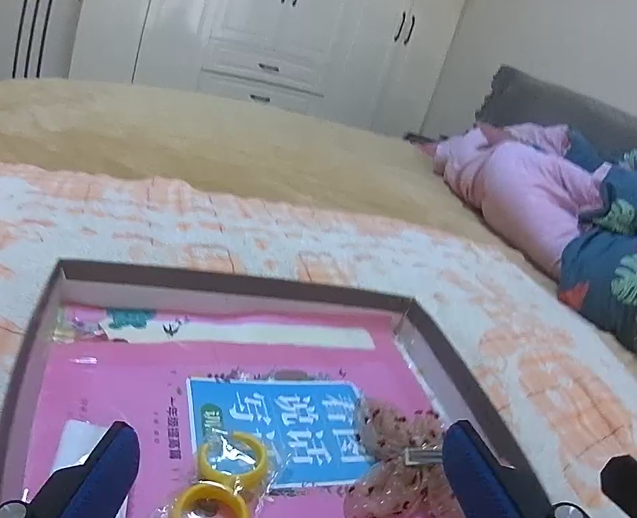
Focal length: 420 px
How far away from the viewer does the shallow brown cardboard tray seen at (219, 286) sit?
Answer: 0.31 meters
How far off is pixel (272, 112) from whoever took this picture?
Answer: 1.45 meters
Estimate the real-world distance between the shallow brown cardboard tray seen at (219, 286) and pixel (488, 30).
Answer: 2.80 meters
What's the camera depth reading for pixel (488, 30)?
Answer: 2.32 meters
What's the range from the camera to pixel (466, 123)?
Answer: 2.50 meters
